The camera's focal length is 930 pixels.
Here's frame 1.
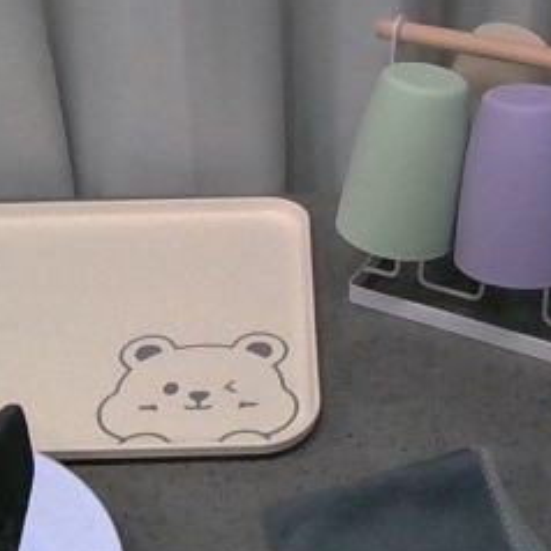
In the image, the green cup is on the right.
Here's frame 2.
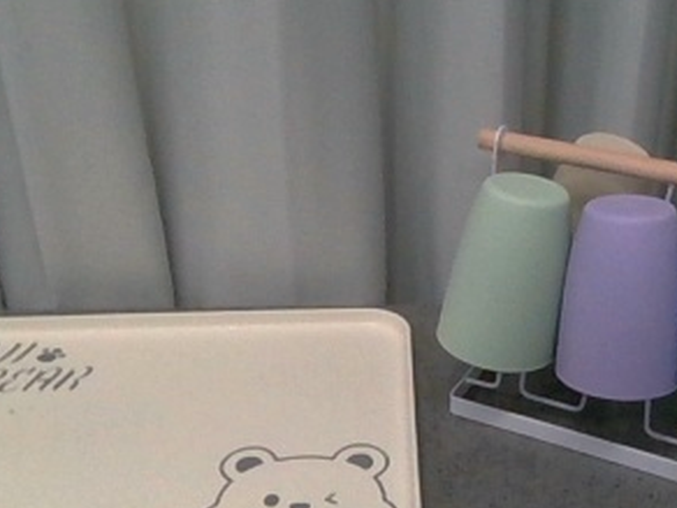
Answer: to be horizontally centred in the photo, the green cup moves left.
